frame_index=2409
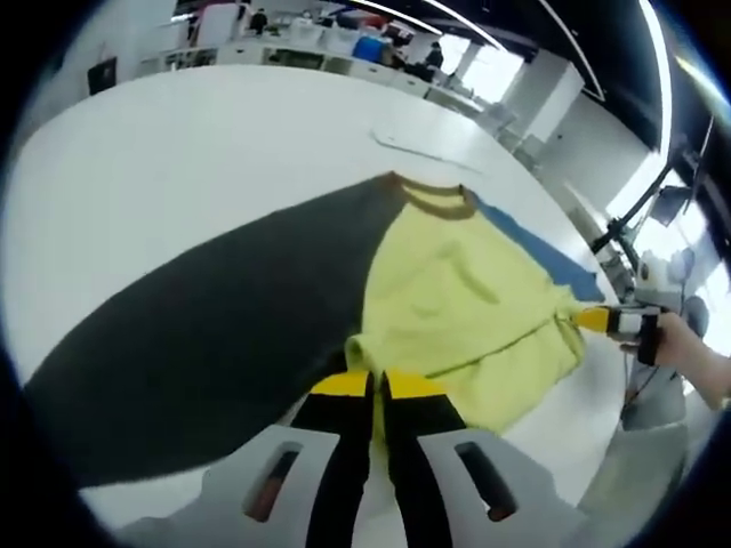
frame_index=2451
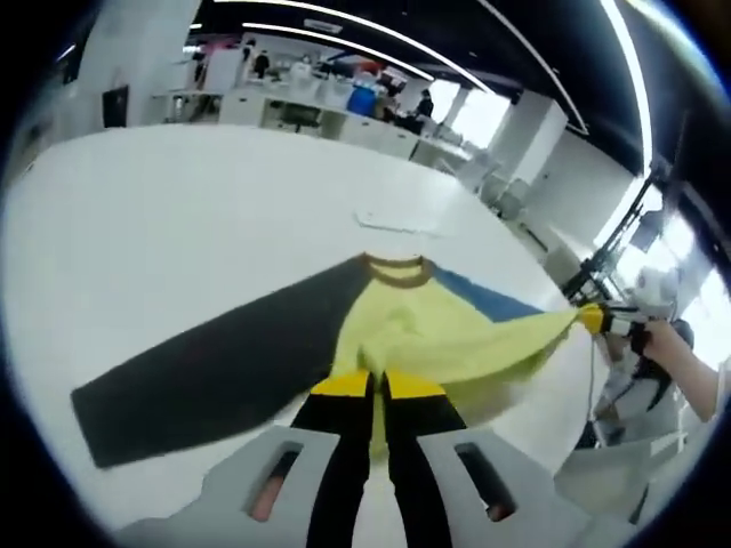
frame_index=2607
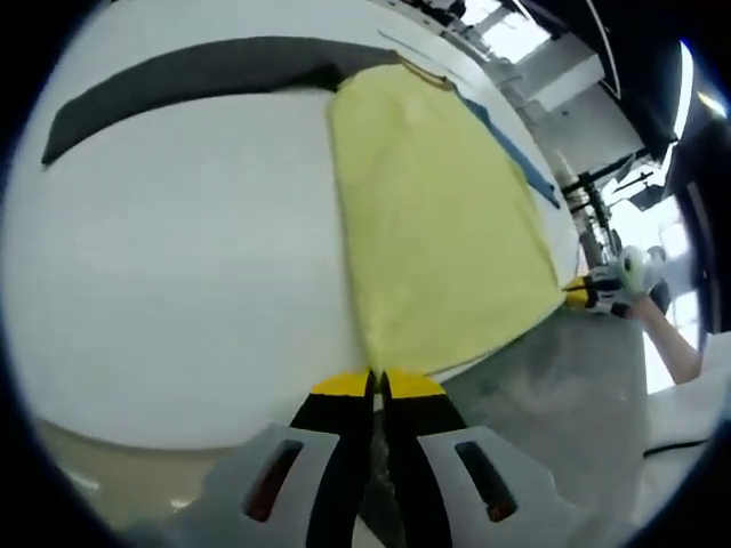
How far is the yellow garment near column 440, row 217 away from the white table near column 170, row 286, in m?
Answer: Looks like 0.189 m.
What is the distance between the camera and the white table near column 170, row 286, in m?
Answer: I'd estimate 0.082 m.
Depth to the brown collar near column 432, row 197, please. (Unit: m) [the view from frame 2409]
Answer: It's 0.284 m away.
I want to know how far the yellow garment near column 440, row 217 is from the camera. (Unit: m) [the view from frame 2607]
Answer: 0.189 m, roughly.
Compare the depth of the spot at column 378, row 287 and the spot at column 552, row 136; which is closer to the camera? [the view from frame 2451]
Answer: The spot at column 378, row 287 is in front.
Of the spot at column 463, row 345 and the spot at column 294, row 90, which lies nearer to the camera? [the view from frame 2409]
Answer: That would be the spot at column 463, row 345.
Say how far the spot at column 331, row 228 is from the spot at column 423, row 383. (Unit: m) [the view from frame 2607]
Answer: About 0.097 m.
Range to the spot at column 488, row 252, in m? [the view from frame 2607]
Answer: Looks like 0.214 m.
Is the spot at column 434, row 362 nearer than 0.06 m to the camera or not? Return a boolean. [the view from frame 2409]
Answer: False
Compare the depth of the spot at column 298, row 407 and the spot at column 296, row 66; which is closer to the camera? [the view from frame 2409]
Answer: The nearer one is the spot at column 298, row 407.
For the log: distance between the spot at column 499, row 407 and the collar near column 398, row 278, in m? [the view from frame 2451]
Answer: I'd say 0.259 m.
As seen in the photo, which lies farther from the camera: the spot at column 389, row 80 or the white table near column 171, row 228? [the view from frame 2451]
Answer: The spot at column 389, row 80 is the farther one.
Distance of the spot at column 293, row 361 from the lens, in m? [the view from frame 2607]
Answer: Somewhere near 0.103 m.
